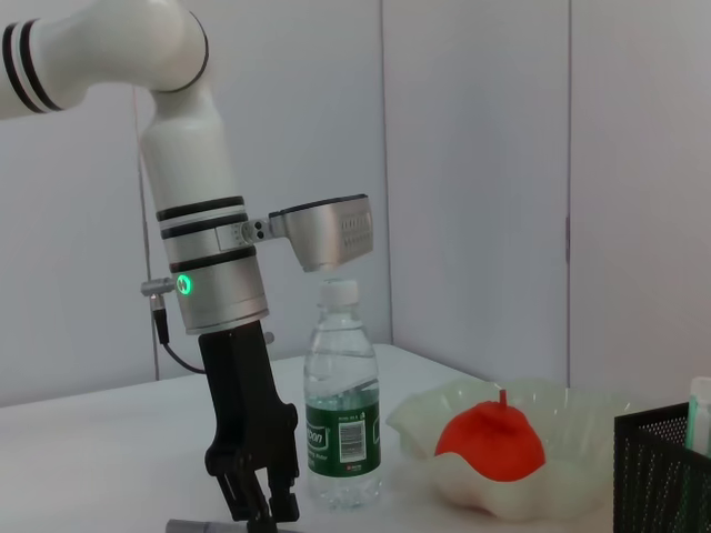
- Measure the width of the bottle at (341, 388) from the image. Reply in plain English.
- The physical width of the bottle at (341, 388) comes out to 5.7 cm.
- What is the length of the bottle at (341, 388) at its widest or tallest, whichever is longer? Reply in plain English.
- The object referred to as the bottle at (341, 388) is roughly 18.0 cm long.
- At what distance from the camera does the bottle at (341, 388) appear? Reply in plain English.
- Relative to the camera, the bottle at (341, 388) sits at a depth of 52.2 cm.
